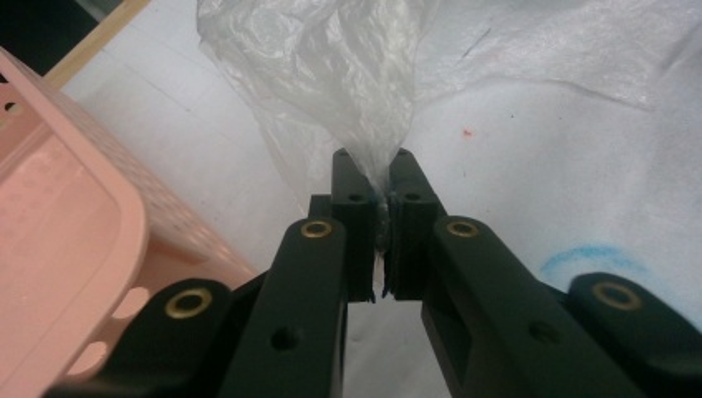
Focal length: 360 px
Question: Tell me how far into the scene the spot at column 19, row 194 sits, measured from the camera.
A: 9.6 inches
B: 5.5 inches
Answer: A

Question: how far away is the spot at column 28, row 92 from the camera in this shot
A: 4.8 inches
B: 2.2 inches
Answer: A

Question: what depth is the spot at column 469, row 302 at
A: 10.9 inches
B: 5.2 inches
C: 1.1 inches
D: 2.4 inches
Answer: D

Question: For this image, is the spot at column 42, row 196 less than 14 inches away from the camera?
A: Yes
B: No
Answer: A

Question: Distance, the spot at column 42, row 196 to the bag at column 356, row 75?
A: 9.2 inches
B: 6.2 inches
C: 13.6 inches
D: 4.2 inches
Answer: A

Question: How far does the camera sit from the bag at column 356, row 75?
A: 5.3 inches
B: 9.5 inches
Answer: A

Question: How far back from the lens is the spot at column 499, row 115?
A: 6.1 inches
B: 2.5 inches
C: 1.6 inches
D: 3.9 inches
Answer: A

